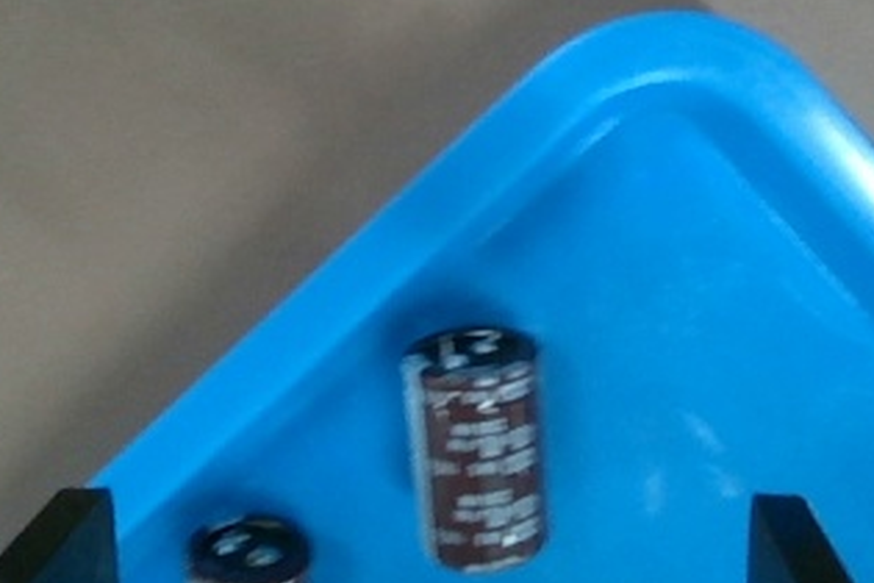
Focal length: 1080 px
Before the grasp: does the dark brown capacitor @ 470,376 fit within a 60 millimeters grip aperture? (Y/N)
Y
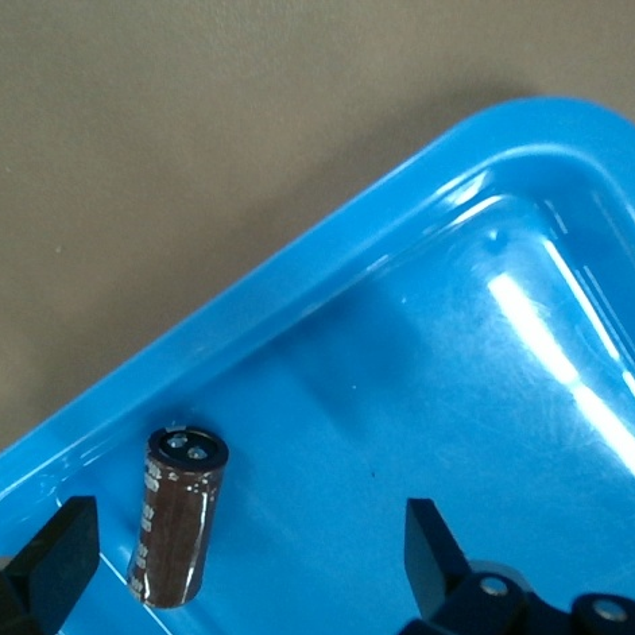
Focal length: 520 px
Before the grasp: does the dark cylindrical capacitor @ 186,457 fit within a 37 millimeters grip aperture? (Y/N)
Y
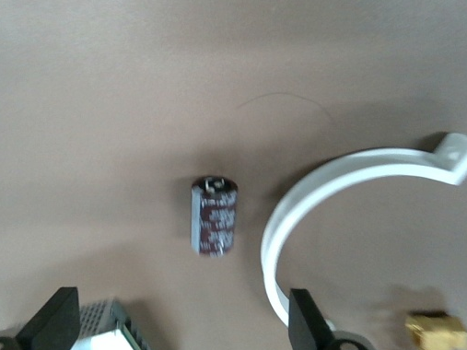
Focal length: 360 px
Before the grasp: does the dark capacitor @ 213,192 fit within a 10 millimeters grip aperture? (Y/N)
N
